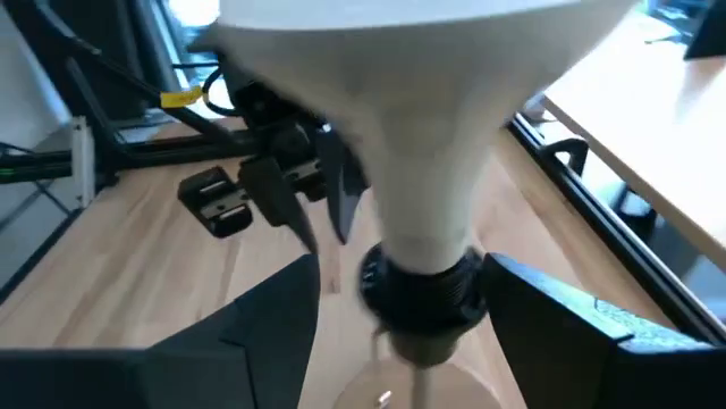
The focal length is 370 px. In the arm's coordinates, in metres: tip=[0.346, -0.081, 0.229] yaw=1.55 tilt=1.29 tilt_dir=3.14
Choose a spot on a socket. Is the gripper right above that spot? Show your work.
Socket: at (420, 290)
Going straight down, the gripper lands at: (404, 268)
Gap right in the picture ≈ 0.004 m
Gap up in the picture ≈ -0.004 m
Picture right, in the arm's axes = (cos(yaw), sin(yaw)) = (cos(1.55), sin(1.55)) = (0.021, 1.000)
Picture up, in the arm's axes = (-sin(yaw), cos(yaw)) = (-1.000, 0.021)
Move = gap right × picture right + gap up × picture up = 0.004 × (0.021, 1.000) + (-0.004) × (-1.000, 0.021) = (0.004, 0.004) m
Target = tip + move = (0.346, -0.081) + (0.004, 0.004) = (0.350, -0.077) m
Length of the move = √(0.004² + 0.004²) = 0.006 m
Lined up (within 0.02 m)? 0.006 < 0.02, so yes
